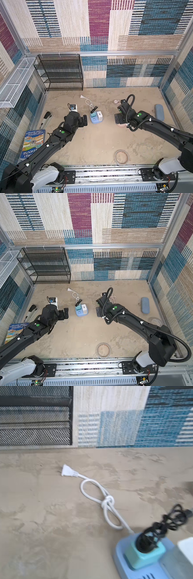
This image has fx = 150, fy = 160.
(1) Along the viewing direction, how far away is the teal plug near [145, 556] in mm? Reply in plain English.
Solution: The z-distance from the camera to the teal plug near [145, 556] is 216 millimetres.
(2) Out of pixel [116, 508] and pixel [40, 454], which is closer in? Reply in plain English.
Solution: From the camera's viewpoint, the closer of pixel [116, 508] and pixel [40, 454] is pixel [116, 508].
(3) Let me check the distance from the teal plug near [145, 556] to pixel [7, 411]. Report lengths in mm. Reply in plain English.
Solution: Going straight from the teal plug near [145, 556] to pixel [7, 411] covers 477 millimetres.
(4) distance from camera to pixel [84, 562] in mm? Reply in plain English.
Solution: Measured from the camera, pixel [84, 562] is 258 millimetres away.
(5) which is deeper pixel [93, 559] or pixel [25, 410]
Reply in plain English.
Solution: As for pixel [93, 559] and pixel [25, 410], the farther away is pixel [25, 410].
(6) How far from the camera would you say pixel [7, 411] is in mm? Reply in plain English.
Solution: Measured from the camera, pixel [7, 411] is 400 millimetres away.
